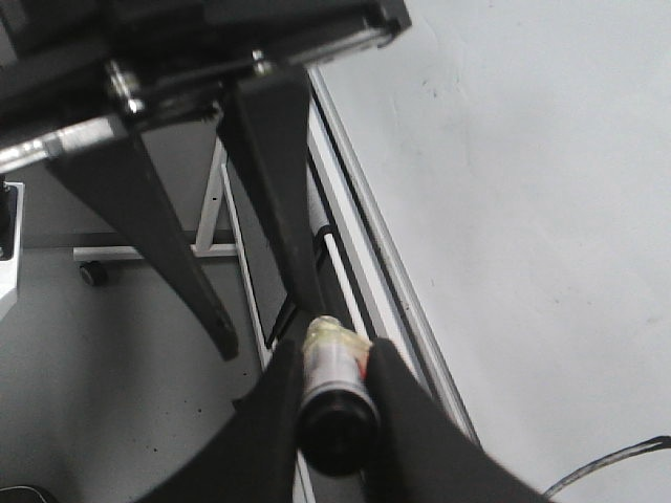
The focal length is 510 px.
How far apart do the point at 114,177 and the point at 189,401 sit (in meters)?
1.093

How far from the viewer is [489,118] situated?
33.1cm

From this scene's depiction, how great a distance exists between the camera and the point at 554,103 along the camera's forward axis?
0.285m

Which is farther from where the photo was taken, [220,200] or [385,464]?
[220,200]

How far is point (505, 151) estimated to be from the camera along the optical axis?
1.046 ft

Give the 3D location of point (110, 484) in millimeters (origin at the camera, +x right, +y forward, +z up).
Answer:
(-430, 974, -459)

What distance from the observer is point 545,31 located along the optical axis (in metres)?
0.289

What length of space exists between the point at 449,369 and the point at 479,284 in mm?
74

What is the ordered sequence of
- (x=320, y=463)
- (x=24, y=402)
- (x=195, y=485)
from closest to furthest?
(x=195, y=485) → (x=320, y=463) → (x=24, y=402)

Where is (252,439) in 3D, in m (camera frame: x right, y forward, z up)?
(-0.013, 0.075, -0.029)

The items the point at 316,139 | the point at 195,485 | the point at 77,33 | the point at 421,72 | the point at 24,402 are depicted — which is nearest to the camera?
the point at 195,485

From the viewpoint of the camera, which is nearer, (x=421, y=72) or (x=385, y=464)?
(x=385, y=464)

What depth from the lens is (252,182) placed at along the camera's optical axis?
0.160 metres

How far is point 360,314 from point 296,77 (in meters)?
0.395

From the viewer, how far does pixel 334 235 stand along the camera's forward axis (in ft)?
1.860

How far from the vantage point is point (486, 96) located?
0.333 metres

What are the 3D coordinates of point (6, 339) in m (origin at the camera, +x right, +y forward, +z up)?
(-0.698, 1.086, -0.206)

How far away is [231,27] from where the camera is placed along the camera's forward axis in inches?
5.47

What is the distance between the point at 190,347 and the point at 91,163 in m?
1.144

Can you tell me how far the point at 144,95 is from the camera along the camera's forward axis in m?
0.138

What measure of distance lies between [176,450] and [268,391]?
1090mm

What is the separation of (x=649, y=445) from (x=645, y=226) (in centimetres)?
10.1

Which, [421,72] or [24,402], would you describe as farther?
[24,402]
